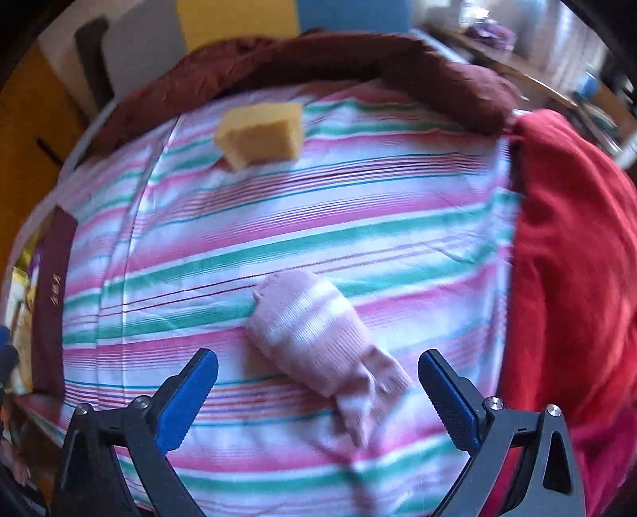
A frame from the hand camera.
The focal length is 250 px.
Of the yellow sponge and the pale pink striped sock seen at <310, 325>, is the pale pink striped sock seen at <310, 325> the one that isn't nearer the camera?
no
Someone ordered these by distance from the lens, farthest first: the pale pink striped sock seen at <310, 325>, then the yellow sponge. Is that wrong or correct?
wrong
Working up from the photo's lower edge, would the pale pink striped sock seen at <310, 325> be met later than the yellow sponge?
no
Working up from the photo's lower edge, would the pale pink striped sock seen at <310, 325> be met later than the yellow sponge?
no
